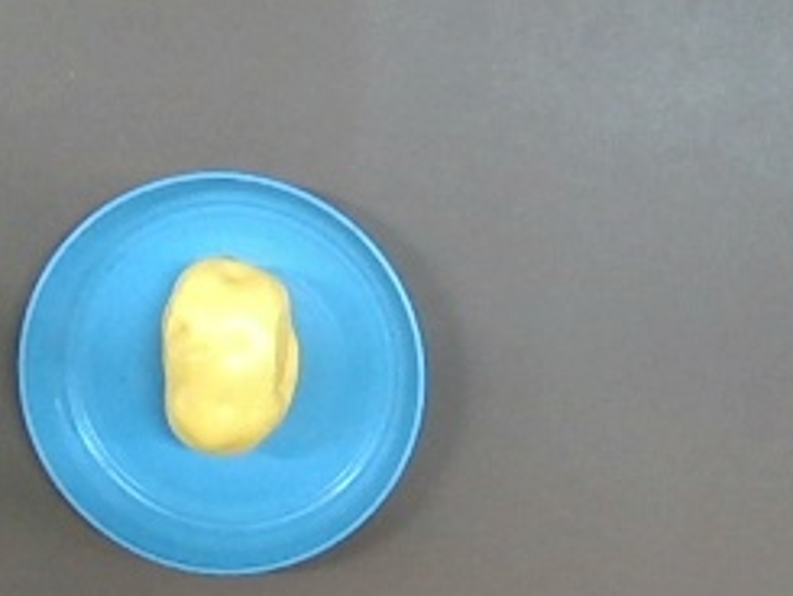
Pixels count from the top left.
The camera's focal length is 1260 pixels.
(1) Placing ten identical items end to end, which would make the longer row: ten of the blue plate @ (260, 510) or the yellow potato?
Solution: the blue plate
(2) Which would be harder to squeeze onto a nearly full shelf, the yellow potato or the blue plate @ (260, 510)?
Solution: the blue plate
